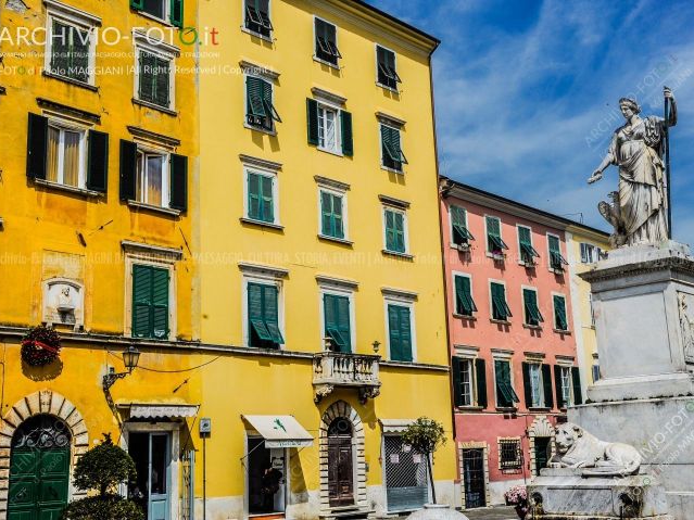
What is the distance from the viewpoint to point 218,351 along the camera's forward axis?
25.3m

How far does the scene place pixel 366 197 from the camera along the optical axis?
31.7 m

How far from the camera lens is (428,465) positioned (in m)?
31.0

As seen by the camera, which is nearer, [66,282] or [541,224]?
[66,282]

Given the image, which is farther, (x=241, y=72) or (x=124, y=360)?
(x=241, y=72)

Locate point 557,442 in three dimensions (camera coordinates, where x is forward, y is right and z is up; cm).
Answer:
(1200, 303, -262)

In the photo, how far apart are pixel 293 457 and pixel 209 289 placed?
617 centimetres

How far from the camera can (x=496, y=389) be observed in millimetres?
37023

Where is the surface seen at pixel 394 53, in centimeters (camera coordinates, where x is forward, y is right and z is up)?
(3445, 197, 849)

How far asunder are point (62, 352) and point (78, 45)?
8884 mm

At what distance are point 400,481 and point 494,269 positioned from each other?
1248 cm

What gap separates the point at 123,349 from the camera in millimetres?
23101

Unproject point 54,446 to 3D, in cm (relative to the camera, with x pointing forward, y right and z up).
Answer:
(2158, -749, -479)

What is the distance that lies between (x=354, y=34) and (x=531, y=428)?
19.4m

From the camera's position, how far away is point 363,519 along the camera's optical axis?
28.3m

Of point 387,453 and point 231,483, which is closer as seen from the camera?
point 231,483

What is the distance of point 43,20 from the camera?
2345cm

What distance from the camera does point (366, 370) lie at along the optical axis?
28.9 meters

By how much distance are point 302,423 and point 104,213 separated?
30.6 feet

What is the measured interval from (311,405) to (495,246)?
49.6 feet

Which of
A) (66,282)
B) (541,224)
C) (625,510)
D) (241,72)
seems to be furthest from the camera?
(541,224)

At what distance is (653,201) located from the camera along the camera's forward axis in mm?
13477

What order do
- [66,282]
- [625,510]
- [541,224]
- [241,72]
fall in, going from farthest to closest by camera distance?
[541,224] > [241,72] > [66,282] > [625,510]
